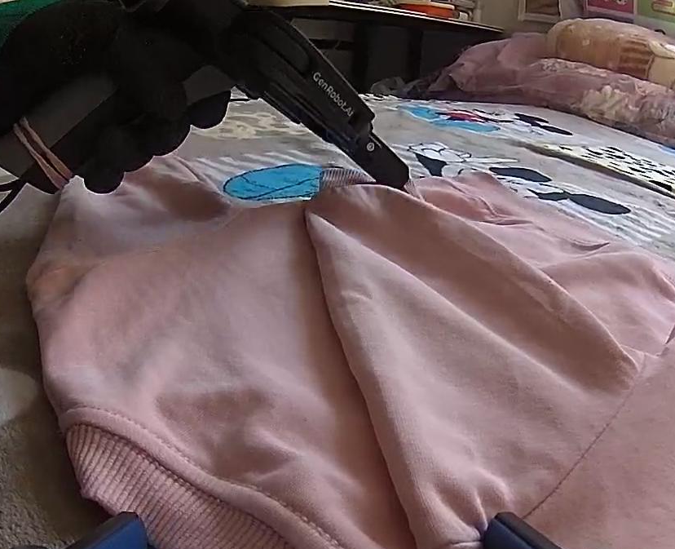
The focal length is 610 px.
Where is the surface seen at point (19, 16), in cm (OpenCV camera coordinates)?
(-14.8, -13.0, 24.5)

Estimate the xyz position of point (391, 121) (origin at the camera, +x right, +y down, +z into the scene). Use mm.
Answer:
(75, -213, 821)

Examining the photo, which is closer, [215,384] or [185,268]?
[215,384]

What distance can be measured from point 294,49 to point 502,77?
1359mm

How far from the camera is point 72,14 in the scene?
24.7 cm

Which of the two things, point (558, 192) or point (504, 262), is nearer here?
point (504, 262)

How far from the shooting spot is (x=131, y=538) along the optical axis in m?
0.116

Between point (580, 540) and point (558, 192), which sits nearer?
point (580, 540)

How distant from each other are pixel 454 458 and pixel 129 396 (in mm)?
101

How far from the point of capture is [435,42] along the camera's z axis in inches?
85.72

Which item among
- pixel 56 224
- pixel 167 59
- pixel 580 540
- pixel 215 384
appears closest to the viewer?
pixel 580 540

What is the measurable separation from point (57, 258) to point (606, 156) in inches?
32.91

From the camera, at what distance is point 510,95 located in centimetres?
145.9

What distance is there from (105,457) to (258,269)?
0.131 meters

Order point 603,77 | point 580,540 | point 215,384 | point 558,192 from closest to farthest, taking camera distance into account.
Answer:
point 580,540 → point 215,384 → point 558,192 → point 603,77

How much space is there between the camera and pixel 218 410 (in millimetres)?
181

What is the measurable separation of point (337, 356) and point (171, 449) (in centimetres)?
7.1

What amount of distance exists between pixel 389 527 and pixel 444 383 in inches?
2.02

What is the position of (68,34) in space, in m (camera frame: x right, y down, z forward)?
(-0.121, -0.116, 0.247)

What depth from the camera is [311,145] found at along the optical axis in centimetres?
58.9

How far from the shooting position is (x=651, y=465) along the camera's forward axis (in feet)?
0.509

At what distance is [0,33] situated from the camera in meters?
0.243

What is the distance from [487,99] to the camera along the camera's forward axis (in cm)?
150.5
